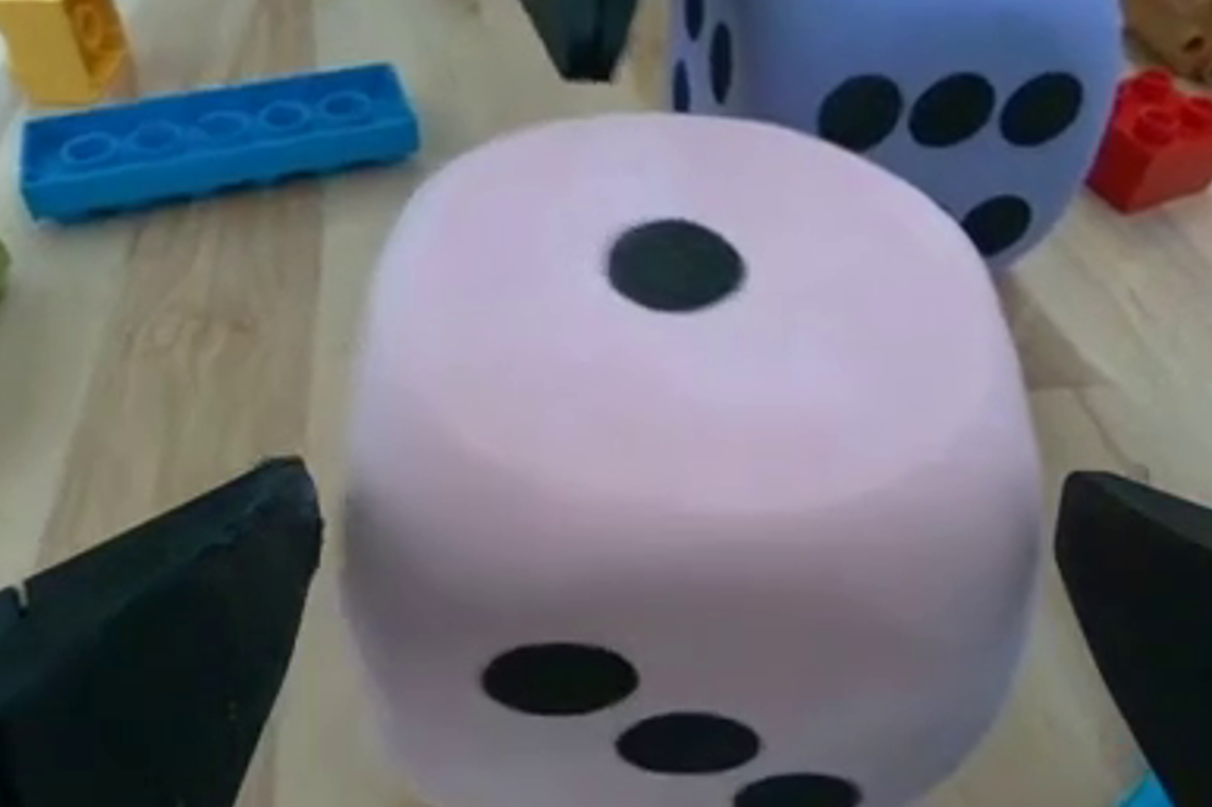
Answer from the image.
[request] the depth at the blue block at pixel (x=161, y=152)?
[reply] 25.5 centimetres.
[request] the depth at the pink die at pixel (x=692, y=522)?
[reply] 9.8 centimetres.
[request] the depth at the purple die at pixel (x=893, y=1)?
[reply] 17.3 centimetres.
